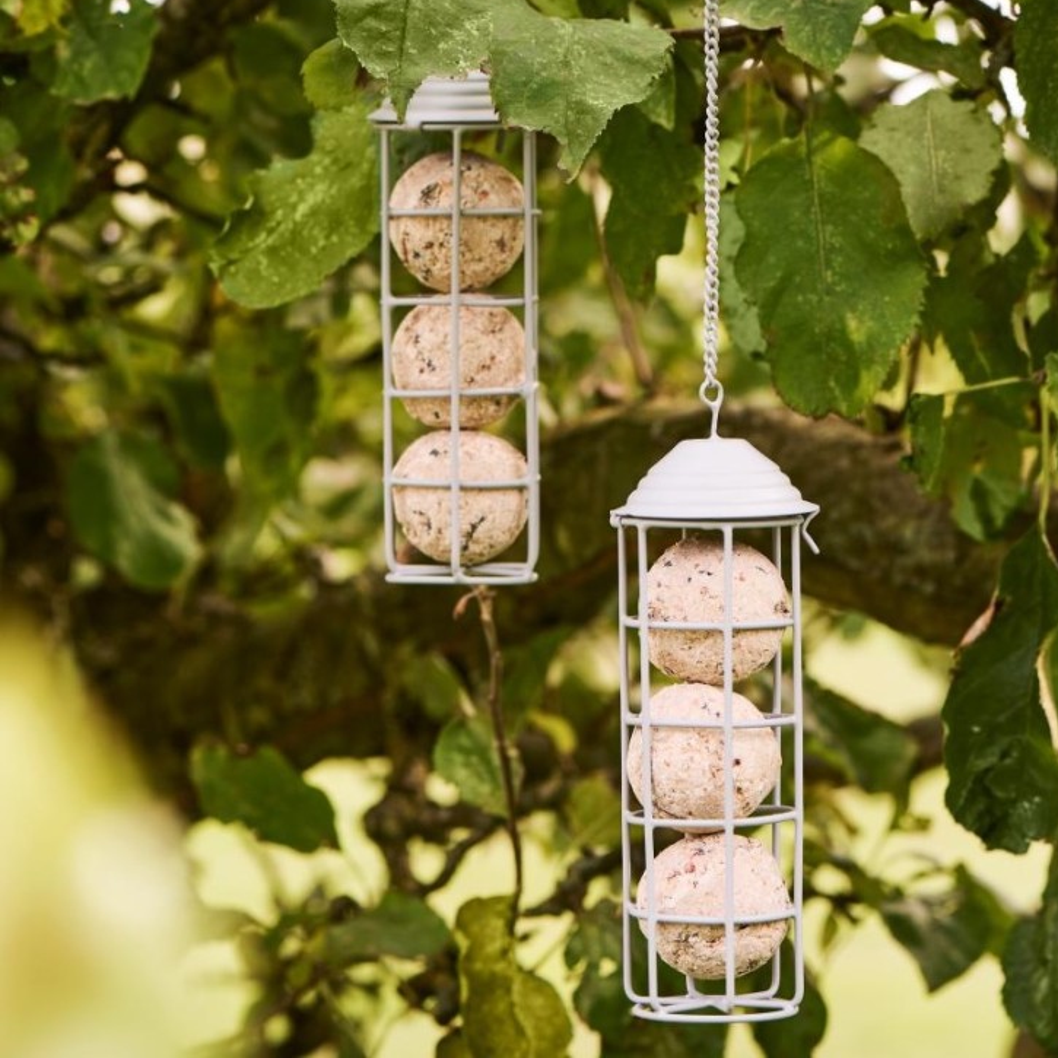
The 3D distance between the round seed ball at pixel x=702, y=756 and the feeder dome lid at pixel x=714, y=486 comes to 0.1 meters.
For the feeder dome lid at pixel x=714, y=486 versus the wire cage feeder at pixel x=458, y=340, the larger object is the wire cage feeder.
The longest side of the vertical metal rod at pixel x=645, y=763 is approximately 0.2 meters.
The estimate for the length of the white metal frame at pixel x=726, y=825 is 0.2 meters.
